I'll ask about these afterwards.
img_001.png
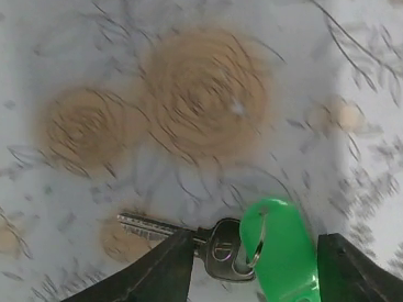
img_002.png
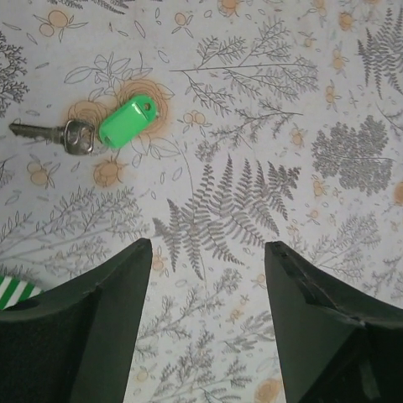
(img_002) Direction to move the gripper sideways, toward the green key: left.
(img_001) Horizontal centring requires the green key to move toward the left.
